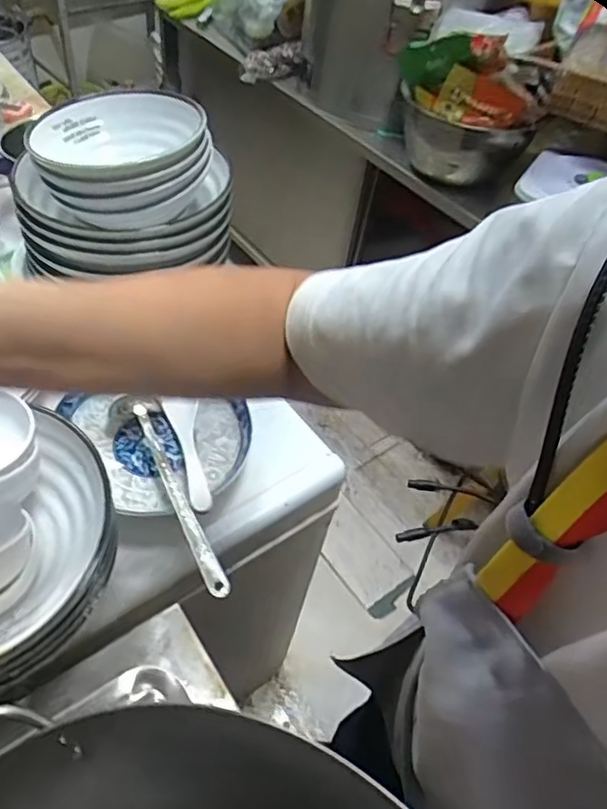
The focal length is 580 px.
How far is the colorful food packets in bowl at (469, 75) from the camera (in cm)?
97.4
